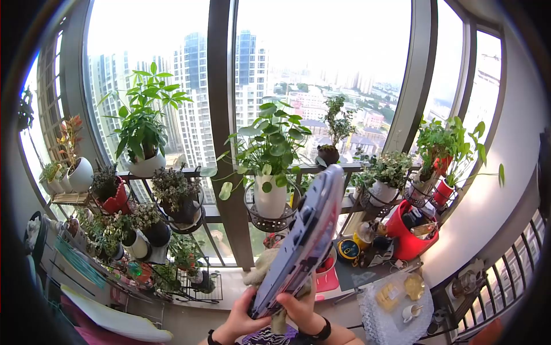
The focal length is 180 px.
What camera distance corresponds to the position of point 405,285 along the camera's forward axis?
76.8 centimetres

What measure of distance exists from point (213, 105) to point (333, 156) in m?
0.504

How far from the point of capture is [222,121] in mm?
559

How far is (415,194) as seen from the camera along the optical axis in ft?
2.628

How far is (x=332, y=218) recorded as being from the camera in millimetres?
178

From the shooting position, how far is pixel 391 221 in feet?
3.442

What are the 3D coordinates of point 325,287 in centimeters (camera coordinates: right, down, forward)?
(27.9, 73.5, 95.2)

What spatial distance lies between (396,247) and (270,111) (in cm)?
114.5

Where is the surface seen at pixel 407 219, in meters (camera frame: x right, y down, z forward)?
(0.788, 0.288, 0.883)

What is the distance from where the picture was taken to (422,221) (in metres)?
0.832

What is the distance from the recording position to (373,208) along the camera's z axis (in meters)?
0.803

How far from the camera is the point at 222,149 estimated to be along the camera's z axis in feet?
2.011

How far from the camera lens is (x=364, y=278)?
64.12 inches

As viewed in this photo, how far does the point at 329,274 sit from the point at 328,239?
0.984 m

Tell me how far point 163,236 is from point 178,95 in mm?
622

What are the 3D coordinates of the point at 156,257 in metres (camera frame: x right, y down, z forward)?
(-0.581, 0.390, 0.599)
